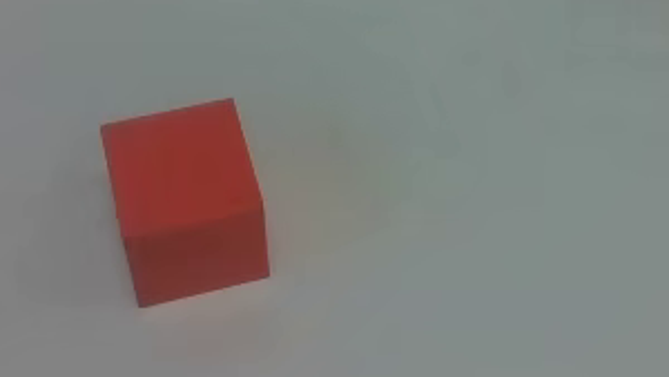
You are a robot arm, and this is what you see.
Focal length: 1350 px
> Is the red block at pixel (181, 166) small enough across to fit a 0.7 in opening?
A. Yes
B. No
B
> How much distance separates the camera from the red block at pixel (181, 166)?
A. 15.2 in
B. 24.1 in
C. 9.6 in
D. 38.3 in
A
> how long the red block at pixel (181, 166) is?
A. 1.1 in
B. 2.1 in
B
